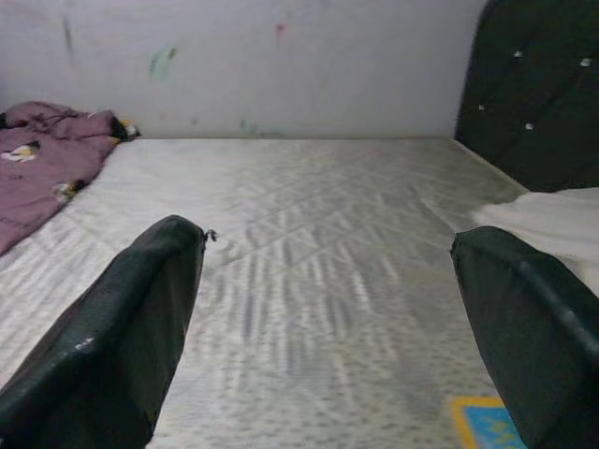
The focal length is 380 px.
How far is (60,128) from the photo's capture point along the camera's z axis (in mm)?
1311

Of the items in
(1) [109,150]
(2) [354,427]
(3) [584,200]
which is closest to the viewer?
(2) [354,427]

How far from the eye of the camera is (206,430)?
0.45 m

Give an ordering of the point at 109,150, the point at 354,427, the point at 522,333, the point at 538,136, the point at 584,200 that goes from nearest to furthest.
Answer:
1. the point at 522,333
2. the point at 354,427
3. the point at 584,200
4. the point at 538,136
5. the point at 109,150

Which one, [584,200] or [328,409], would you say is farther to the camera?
[584,200]

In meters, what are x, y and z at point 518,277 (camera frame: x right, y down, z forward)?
(0.043, 0.011, 0.074)

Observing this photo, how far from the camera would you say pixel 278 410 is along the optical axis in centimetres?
47.4

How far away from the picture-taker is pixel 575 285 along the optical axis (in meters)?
0.07

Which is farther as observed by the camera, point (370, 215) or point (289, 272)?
point (370, 215)

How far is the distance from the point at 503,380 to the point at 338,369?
48.1 centimetres

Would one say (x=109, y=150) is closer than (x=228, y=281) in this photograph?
No

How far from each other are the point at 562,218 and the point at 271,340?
54.0cm

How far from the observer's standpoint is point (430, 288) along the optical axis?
0.69 metres

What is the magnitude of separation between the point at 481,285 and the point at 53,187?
44.51 inches

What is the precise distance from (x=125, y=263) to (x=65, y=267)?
30.93 inches

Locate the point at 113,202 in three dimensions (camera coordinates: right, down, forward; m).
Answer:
(-0.474, -0.048, 0.976)

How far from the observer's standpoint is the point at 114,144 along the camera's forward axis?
1.33m

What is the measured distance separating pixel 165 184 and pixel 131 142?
1.413 feet

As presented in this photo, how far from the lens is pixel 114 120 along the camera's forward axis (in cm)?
133.8

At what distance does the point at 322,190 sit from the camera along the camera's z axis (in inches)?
41.41

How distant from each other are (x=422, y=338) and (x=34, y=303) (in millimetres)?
639

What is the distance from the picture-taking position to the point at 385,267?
74.7 centimetres

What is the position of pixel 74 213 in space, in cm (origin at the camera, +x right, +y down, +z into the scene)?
(-54.2, -1.8, 92.1)
